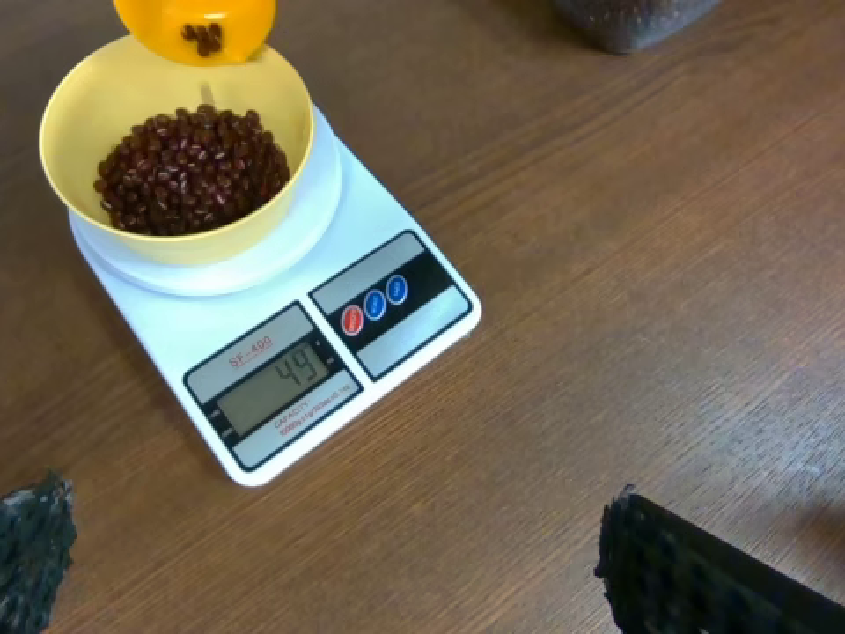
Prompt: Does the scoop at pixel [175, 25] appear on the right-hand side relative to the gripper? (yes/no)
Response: no

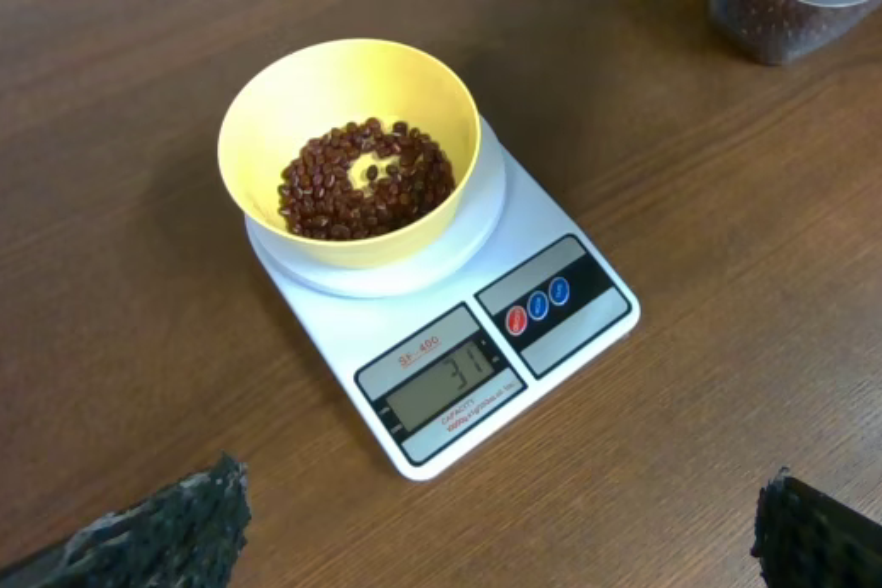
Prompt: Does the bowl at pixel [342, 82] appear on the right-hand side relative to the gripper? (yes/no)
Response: no

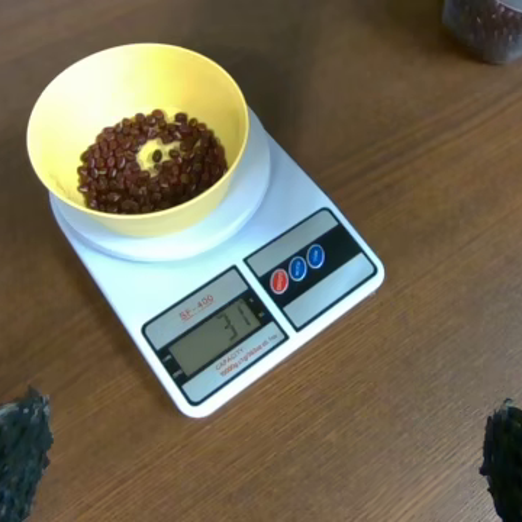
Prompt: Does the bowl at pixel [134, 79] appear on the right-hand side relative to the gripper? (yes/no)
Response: no

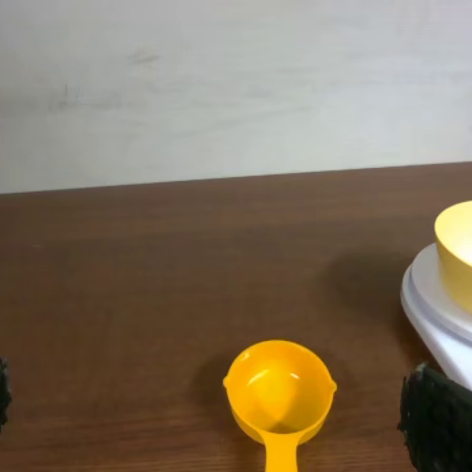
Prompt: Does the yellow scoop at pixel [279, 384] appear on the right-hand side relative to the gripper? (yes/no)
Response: yes

